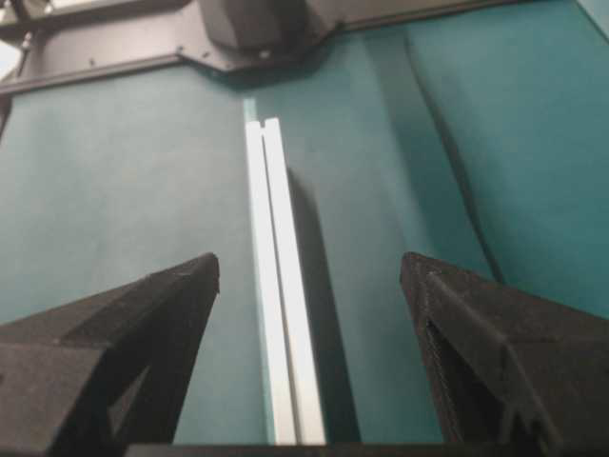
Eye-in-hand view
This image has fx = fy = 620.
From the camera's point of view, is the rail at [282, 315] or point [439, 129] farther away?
point [439, 129]
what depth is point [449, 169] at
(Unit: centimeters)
approximately 55.6 cm
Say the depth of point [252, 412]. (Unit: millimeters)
approximately 435 mm
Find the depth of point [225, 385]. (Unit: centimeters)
approximately 45.2 cm
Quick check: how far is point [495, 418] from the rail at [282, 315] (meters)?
approximately 0.329 m
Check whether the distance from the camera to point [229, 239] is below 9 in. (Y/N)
N
